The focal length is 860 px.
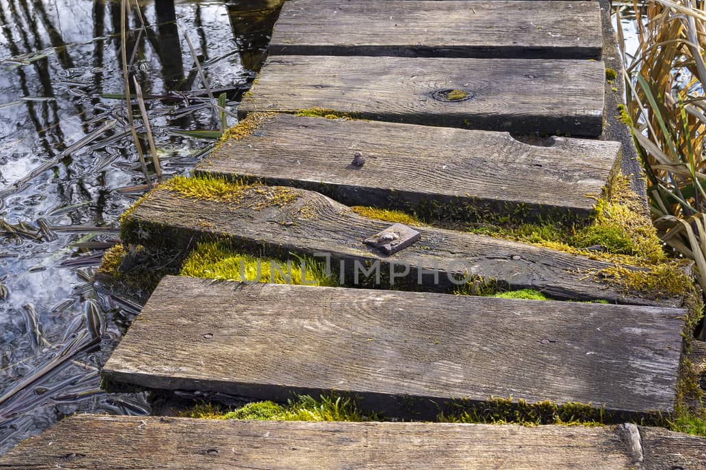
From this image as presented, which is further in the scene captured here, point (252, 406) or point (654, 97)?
point (654, 97)

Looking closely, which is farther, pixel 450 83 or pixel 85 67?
pixel 85 67

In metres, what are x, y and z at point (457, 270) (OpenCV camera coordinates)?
(0.25, 0.09, 2.09)

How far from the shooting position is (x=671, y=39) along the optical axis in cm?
341

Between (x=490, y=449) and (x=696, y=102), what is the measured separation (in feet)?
6.81

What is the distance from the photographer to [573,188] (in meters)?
2.32

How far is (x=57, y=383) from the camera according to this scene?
2.83 metres

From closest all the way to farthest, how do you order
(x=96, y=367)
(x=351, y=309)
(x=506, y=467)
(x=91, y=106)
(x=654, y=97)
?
(x=506, y=467)
(x=351, y=309)
(x=96, y=367)
(x=654, y=97)
(x=91, y=106)

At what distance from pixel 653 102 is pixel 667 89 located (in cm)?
58

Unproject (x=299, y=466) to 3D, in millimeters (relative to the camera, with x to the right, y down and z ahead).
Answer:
(-99, 429, 1591)

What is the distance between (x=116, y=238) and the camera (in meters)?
3.55

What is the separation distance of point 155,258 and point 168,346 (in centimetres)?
53

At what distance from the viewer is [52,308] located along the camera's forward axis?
125 inches

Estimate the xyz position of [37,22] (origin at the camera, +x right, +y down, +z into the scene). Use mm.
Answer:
(-1894, -1271, 5332)

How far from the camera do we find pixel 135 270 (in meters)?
2.41

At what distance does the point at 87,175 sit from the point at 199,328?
2.25 metres

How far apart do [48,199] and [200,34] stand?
1.81m

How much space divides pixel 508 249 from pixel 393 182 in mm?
405

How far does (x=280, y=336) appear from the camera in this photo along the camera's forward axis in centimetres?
190

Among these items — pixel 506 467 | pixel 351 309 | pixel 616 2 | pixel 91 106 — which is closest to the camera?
pixel 506 467

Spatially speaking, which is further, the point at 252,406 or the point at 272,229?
the point at 272,229

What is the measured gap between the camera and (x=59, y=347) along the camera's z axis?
298cm

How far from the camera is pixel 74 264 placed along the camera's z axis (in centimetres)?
339
